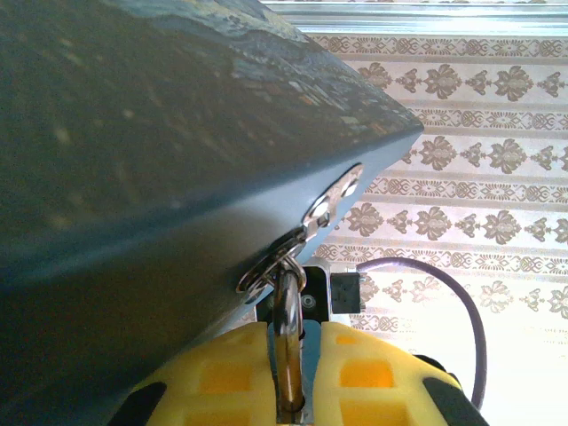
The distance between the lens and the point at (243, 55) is 8.4 cm.
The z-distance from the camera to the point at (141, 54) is 6.1 cm.
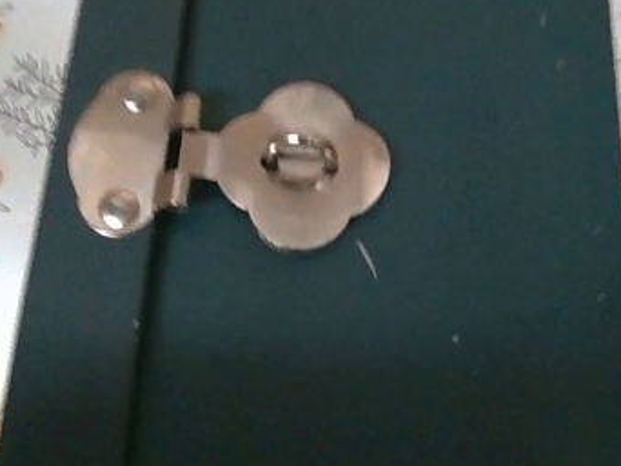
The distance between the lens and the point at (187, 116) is 9.1 cm.
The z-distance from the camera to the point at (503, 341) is 8.7 cm.
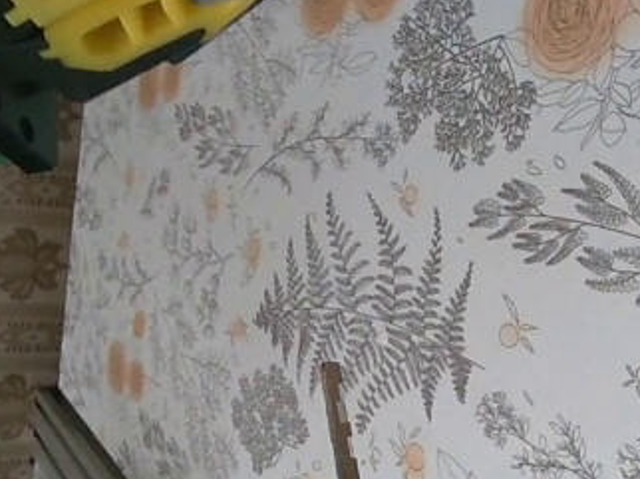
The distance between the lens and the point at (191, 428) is 45.8 cm.
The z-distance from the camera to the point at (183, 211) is 48.0 cm.
